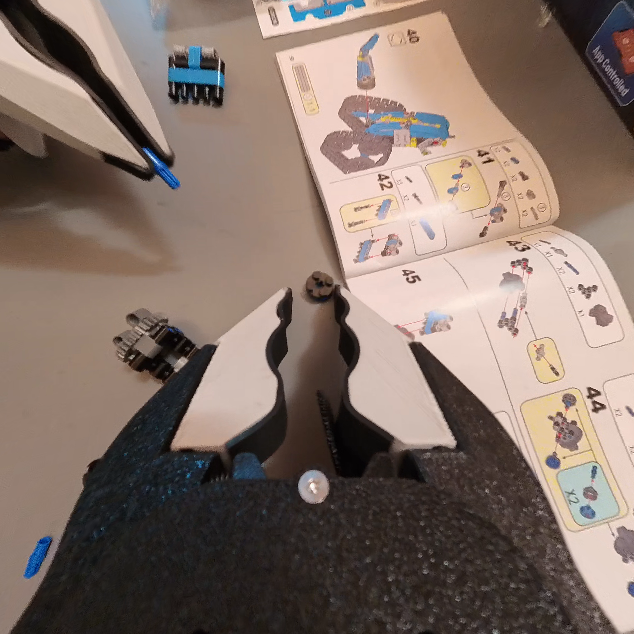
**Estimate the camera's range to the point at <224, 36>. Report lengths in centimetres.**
20.4 centimetres

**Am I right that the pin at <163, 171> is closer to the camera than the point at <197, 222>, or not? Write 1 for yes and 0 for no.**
1

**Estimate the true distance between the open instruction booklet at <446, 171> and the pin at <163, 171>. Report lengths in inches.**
5.8 inches

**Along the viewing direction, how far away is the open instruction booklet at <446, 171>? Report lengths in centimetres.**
15.6 centimetres

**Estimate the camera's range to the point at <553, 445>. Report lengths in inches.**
5.0 inches

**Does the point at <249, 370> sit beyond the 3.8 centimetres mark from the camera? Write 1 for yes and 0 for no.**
1

